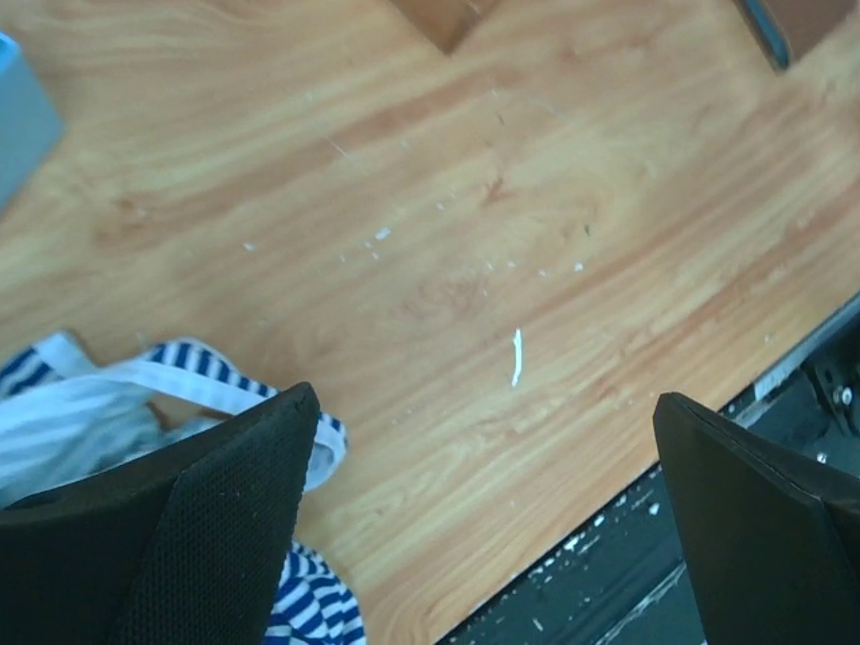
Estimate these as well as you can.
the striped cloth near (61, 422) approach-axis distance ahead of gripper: 33 millimetres
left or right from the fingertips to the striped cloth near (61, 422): left
